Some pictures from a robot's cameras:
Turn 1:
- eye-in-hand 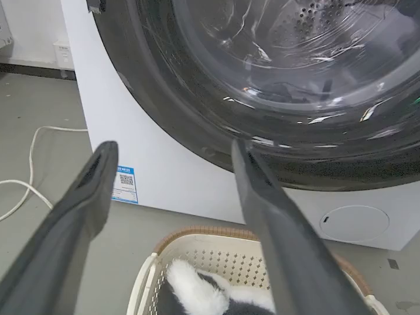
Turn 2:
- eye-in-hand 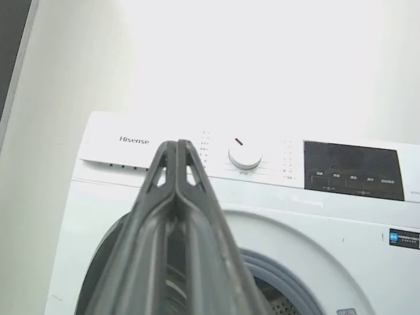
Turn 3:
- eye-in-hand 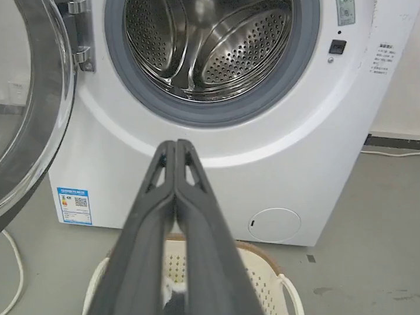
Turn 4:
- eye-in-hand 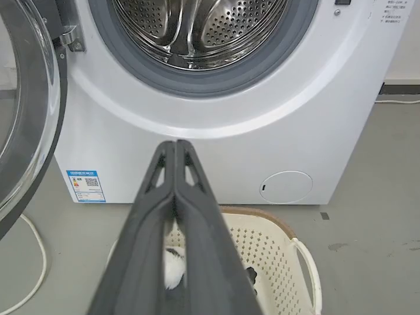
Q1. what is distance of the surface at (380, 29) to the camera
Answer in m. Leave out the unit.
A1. 0.416

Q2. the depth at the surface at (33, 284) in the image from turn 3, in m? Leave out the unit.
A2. 0.555

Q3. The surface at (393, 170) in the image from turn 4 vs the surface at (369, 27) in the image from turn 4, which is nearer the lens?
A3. surface at (369, 27) in the image from turn 4

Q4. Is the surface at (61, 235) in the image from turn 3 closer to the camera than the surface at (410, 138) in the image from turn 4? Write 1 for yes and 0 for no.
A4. 1

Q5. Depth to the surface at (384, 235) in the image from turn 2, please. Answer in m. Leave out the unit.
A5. 0.447

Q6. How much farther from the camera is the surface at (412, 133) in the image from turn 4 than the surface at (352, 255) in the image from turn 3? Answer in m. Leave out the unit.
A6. 0.209

